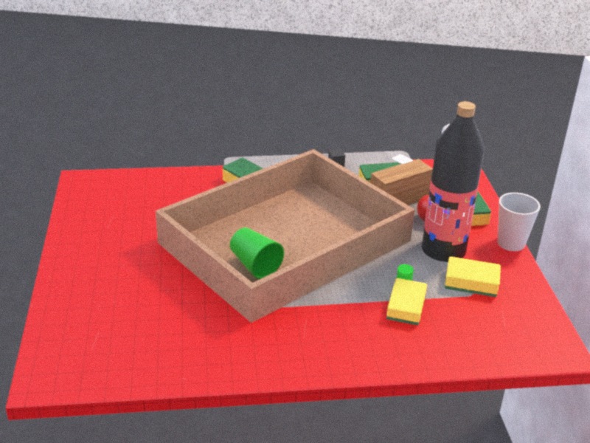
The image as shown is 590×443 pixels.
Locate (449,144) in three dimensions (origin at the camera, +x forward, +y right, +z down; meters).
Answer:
(1.476, 0.275, -0.137)

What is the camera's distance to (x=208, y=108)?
4073 mm

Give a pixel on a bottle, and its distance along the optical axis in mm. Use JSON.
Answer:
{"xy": [453, 187], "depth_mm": 1506}

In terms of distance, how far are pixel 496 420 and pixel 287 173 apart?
3.743 ft

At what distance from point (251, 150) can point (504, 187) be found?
111.7cm

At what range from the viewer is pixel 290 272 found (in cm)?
144.3

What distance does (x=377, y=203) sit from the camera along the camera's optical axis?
1.68 m

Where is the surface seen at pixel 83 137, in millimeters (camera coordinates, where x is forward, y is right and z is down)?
(3794, -966, -383)

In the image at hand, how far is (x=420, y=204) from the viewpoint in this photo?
1689mm

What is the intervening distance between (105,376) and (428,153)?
266.3 cm

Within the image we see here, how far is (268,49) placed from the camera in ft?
15.46

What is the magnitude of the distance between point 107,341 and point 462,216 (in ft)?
2.23

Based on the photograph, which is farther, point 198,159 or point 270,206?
point 198,159

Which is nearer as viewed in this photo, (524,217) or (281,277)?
(281,277)

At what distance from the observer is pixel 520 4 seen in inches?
183.85

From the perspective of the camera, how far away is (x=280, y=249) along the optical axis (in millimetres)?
1533

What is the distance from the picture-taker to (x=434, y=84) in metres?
4.39

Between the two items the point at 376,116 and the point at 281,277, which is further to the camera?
the point at 376,116
